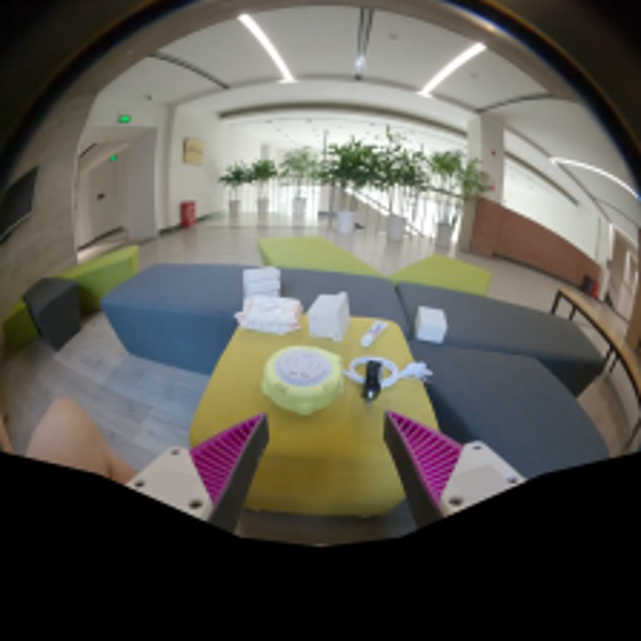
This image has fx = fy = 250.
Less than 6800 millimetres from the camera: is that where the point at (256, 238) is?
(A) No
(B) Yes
(B) Yes
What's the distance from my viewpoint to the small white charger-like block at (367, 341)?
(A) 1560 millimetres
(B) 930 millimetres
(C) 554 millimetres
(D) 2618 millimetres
(C) 554 millimetres
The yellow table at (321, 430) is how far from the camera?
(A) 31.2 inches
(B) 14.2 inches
(B) 14.2 inches
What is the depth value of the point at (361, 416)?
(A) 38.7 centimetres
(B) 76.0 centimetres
(A) 38.7 centimetres
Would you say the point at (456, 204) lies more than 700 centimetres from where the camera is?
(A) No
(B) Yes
(A) No
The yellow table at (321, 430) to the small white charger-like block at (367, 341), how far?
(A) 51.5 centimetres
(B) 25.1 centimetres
(B) 25.1 centimetres
